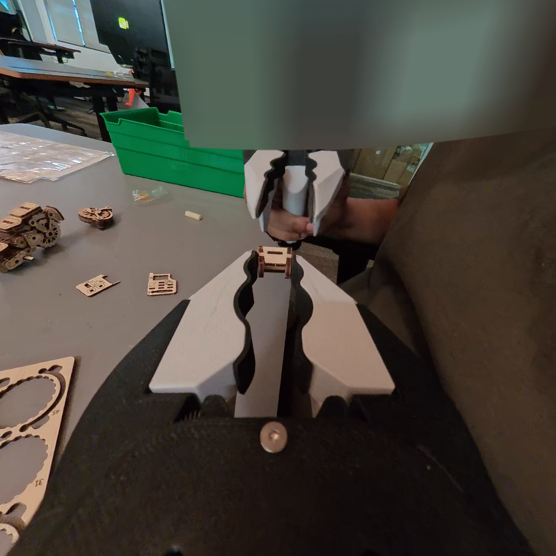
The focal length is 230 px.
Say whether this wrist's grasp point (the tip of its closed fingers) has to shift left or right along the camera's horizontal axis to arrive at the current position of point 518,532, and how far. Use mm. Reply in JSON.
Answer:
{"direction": "right", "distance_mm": 43}

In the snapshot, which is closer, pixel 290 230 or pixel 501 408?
pixel 501 408

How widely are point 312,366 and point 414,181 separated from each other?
26.7cm

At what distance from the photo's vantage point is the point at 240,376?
0.231ft

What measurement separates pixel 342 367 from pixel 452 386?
0.107 m

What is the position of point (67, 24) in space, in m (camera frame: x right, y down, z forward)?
(-4.465, -5.365, 4.937)

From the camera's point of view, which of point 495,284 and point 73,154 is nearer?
point 495,284

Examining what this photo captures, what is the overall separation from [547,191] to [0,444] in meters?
0.348

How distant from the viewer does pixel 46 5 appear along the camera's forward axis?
4.748 meters

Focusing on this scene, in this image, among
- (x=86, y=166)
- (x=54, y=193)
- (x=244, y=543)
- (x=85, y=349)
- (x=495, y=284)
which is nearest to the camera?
(x=244, y=543)

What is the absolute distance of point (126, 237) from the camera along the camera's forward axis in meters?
0.320

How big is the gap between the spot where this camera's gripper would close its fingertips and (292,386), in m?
0.123

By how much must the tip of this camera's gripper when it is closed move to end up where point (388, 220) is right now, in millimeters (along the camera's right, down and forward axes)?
(159, -68, 183)

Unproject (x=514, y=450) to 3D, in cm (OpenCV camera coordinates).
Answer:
(10.5, 7.6, 10.3)

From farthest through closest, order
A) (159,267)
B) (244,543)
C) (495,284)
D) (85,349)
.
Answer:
(159,267), (85,349), (495,284), (244,543)

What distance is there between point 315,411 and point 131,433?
158mm

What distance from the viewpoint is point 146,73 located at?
8.847 ft

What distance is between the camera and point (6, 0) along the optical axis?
3681 mm

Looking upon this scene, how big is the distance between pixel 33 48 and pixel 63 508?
4226 millimetres

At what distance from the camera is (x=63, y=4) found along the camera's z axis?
4.783 meters

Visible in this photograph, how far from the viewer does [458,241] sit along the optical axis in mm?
165

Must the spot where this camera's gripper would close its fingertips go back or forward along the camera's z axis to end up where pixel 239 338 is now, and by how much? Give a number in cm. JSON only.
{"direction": "back", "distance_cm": 7.5}

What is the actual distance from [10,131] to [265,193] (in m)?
0.786

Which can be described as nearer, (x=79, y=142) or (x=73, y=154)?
(x=73, y=154)

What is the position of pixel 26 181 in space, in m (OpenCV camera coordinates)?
(-0.413, -0.159, 0.383)

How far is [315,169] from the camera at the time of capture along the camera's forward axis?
170 mm

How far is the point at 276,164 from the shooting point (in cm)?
18.9
